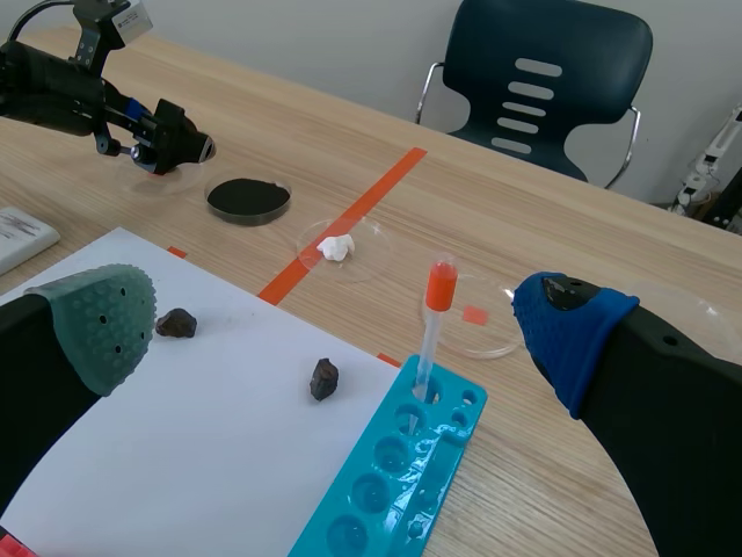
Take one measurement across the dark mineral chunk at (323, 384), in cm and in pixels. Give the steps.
Physical span ~ 2.7 cm
Opposite edges: (318, 400), (330, 363)
Span in pixels = sqrt((330 - 318)**2 + (400 - 363)**2) = 39 px
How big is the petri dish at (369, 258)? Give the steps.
Physical span ~ 9.1 cm
Opposite edges: (297, 253), (390, 248)
Span in pixels = sqrt((390 - 297)**2 + (253 - 248)**2) = 93 px
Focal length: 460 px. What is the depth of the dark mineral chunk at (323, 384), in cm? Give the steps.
Distance = focal length * physical span / span in pixels = 460 * 2.7 / 39 = 31.8 cm
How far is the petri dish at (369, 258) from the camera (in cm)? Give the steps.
Distance = focal length * physical span / span in pixels = 460 * 9.1 / 93 = 45.0 cm
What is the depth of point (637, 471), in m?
0.080
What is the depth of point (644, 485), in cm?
7.8
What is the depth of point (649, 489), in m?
0.077
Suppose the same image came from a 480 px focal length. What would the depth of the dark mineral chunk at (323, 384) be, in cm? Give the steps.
Distance = focal length * physical span / span in pixels = 480 * 2.7 / 39 = 33.2 cm
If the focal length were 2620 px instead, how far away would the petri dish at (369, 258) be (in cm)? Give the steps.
Distance = focal length * physical span / span in pixels = 2620 * 9.1 / 93 = 256.4 cm
